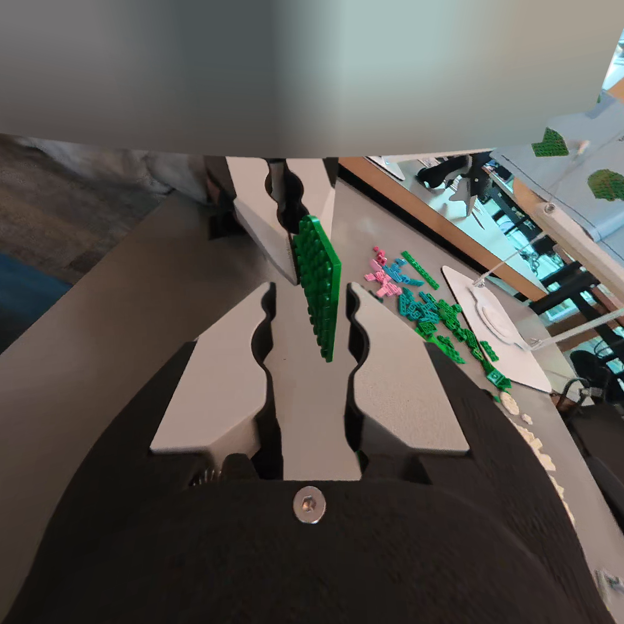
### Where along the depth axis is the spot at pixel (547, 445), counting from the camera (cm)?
Looks like 34.8 centimetres.

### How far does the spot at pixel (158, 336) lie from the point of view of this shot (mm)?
I'd estimate 175 millimetres.

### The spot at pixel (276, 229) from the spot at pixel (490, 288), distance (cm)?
Looks like 60.6 centimetres.

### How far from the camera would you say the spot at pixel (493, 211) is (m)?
Maybe 3.654 metres.

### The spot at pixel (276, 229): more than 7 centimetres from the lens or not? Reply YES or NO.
YES

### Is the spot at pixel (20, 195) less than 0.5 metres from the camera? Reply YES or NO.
NO

